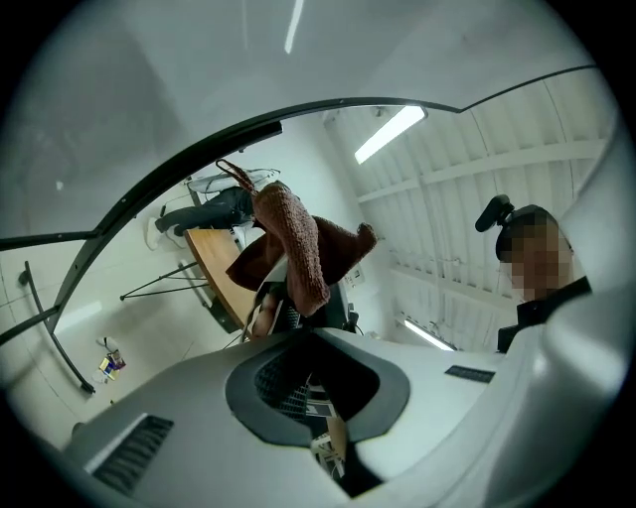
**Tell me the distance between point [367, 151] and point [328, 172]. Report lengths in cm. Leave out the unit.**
97

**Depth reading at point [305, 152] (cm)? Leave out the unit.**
237

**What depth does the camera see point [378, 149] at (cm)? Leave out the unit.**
152

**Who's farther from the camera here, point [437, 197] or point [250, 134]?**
point [437, 197]

